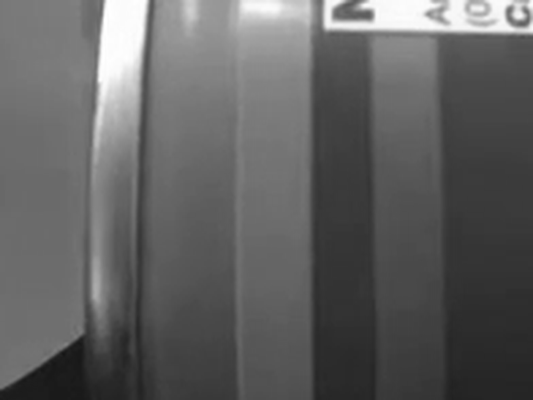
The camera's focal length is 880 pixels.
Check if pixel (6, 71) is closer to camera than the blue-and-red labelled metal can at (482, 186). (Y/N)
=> N.
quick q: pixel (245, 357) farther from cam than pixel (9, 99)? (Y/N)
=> N.
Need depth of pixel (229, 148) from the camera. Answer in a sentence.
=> Pixel (229, 148) sits 51 mm from the camera.
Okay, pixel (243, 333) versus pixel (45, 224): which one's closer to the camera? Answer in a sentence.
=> Between pixel (243, 333) and pixel (45, 224), the one more in the foreground is pixel (243, 333).
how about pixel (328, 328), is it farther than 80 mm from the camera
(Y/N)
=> N.
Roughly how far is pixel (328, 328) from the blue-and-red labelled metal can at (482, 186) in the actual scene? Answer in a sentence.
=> Between pixel (328, 328) and the blue-and-red labelled metal can at (482, 186), the distance is 12 mm.
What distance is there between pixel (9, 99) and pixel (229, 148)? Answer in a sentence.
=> The 3D distance between pixel (9, 99) and pixel (229, 148) comes to 127 mm.
